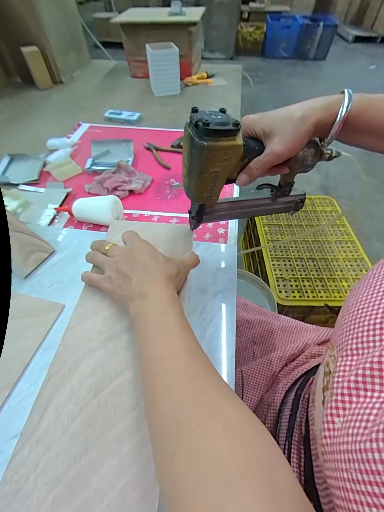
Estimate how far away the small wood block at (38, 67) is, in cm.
100.0
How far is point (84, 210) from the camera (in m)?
0.495
